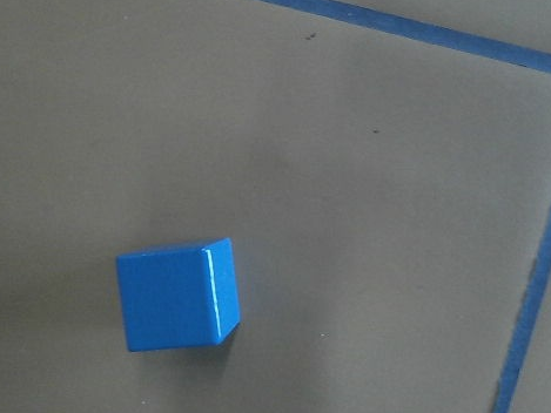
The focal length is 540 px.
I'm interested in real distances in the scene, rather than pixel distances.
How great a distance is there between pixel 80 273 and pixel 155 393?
0.084m

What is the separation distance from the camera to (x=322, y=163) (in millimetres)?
308

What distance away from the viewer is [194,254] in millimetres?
268

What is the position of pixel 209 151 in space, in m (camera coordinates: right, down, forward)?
(-0.038, -0.032, 0.318)

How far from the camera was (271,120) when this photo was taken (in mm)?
312

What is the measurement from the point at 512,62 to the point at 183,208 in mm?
202

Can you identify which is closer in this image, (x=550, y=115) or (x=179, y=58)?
(x=550, y=115)

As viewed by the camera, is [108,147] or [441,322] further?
[108,147]

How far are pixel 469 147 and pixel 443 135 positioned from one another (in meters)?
0.016

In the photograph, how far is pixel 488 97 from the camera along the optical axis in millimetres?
293

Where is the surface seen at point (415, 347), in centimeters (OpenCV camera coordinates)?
(7.9, 8.0, 30.3)

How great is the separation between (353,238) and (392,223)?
0.024 meters

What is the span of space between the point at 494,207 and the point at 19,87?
0.285 m

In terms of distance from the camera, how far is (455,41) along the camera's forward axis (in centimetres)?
29.4

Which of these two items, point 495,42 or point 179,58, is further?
point 179,58

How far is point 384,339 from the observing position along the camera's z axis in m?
0.305

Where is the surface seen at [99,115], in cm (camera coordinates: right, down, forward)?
(-10.3, -5.3, 32.8)

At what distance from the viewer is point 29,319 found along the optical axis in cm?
33.8

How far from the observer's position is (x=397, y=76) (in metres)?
0.300

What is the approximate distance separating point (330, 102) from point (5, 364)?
252 millimetres

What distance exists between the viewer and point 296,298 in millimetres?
313
